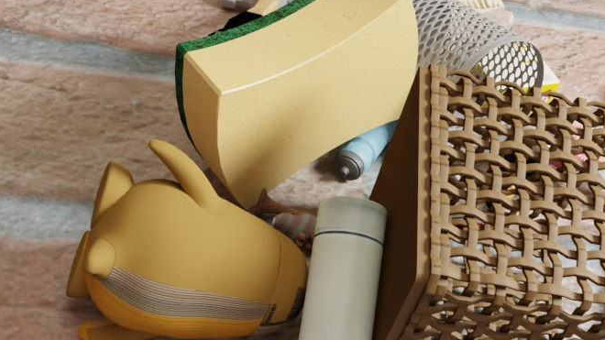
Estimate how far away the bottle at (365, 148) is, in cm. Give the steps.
Opposite edges: (338, 175), (395, 121)
Real size ~ 9.4 cm
Size in pixels = sqrt((395 - 338)**2 + (175 - 121)**2) = 79 px
Focal length ~ 840 px
Depth = focal length * real size / size in pixels = 840 * 9.4 / 79 = 99.9 cm
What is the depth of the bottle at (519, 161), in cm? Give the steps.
Opposite edges: (517, 115), (517, 211)
Real size ~ 11.8 cm
Size in pixels = 211 - 115 = 96 px
Depth = focal length * real size / size in pixels = 840 * 11.8 / 96 = 103.2 cm
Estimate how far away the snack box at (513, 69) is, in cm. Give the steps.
Opposite edges: (475, 62), (558, 83)
Real size ~ 11.8 cm
Size in pixels = sqrt((558 - 475)**2 + (83 - 62)**2) = 86 px
Depth = focal length * real size / size in pixels = 840 * 11.8 / 86 = 115.3 cm
